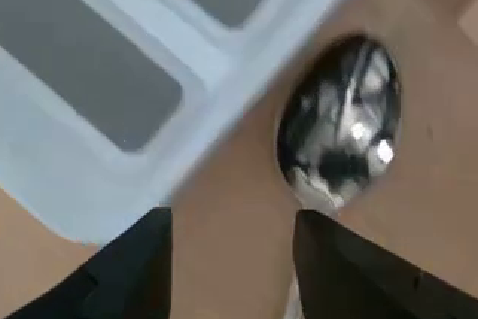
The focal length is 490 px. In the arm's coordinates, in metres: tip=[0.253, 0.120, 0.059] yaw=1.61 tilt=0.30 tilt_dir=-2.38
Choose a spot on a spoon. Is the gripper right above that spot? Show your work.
Spoon: pixel (341, 124)
Going straight down, the gripper lands at: (260, 173)
Offset right in the image ≈ 0.028 m
Offset up in the image ≈ 0.018 m
Image right, in the arm's axes = (cos(yaw), sin(yaw)) = (cos(1.61), sin(1.61)) = (-0.039, 0.999)
Image up, in the arm's axes = (-sin(yaw), cos(yaw)) = (-0.999, -0.039)
Move = offset right · image right + offset up · image up = 0.028 · (-0.039, 0.999) + 0.018 · (-0.999, -0.039) = (-0.019, 0.027) m
New position = tip + move = (0.253, 0.120) + (-0.019, 0.027) = (0.234, 0.147) m
Distance to move = √((-0.019)² + 0.027²) = 0.033 m
Lined up (within 0.02 m)? 0.033 ≥ 0.02, so no
